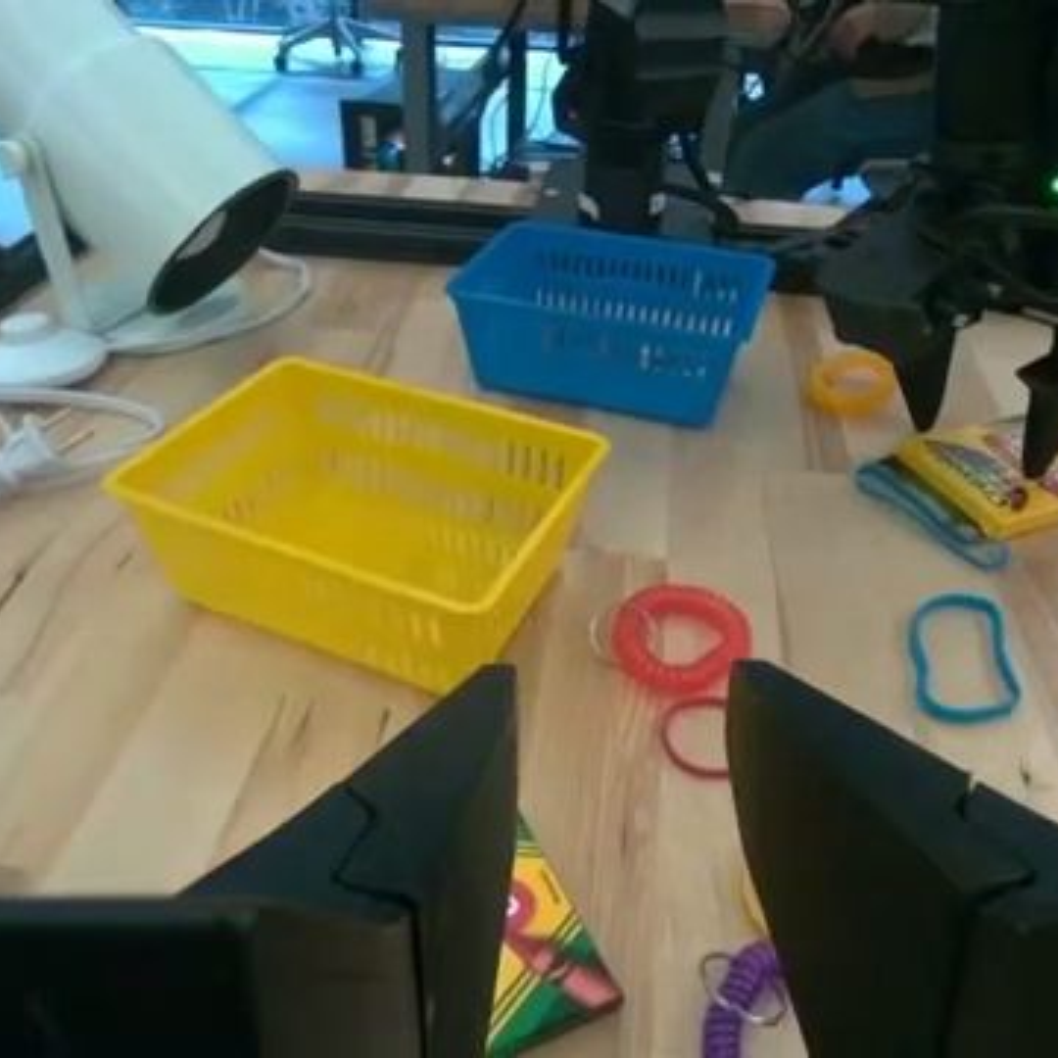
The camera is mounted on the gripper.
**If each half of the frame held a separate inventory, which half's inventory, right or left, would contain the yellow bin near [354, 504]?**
left

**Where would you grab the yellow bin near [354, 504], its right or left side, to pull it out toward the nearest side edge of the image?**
left

